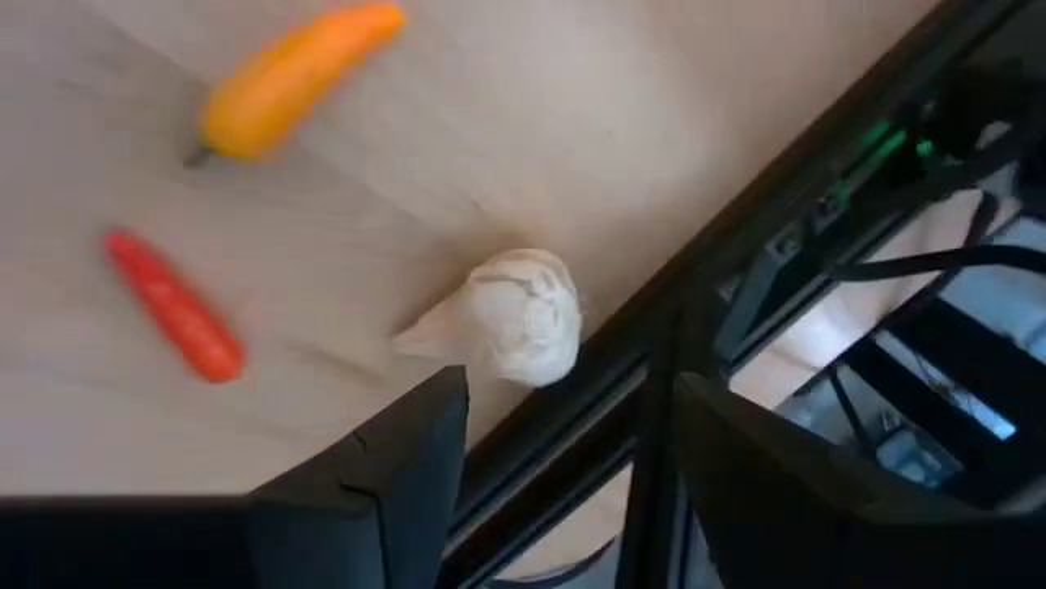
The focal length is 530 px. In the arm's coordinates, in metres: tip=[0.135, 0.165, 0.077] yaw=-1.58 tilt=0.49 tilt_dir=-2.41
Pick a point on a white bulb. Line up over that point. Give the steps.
White bulb: at (509, 314)
Spot straight below the gripper: (469, 192)
Gap right in the image ≈ 0.002 m
Gap up in the image ≈ -0.026 m
Image right, in the arm's axes = (cos(yaw), sin(yaw)) = (cos(-1.58), sin(-1.58)) = (-0.009, -1.000)
Image up, in the arm's axes = (-sin(yaw), cos(yaw)) = (1.000, -0.009)
Move = gap right × image right + gap up × image up = 0.002 × (-0.009, -1.000) + (-0.026) × (1.000, -0.009) = (-0.026, -0.002) m
New position = tip + move = (0.135, 0.165) + (-0.026, -0.002) = (0.109, 0.163) m
Distance to move = √((-0.026)² + (-0.002)²) = 0.026 m
Lined up before moving (within 0.02 m)? 0.026 ≥ 0.02, so no
